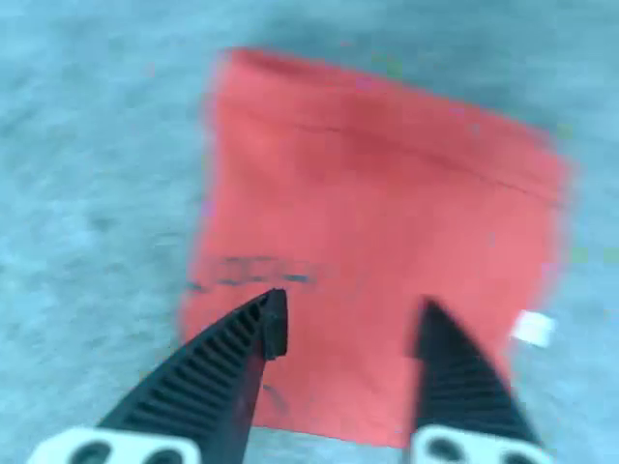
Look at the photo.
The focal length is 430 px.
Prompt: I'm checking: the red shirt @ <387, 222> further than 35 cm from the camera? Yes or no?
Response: no

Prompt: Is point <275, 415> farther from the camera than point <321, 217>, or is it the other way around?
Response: point <275, 415>

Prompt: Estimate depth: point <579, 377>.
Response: 23.6 cm

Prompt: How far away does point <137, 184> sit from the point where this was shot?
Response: 19.0 cm

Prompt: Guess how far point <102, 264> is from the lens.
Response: 19.7 cm

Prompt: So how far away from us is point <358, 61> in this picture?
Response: 18.7 cm

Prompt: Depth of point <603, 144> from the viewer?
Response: 20.5 cm

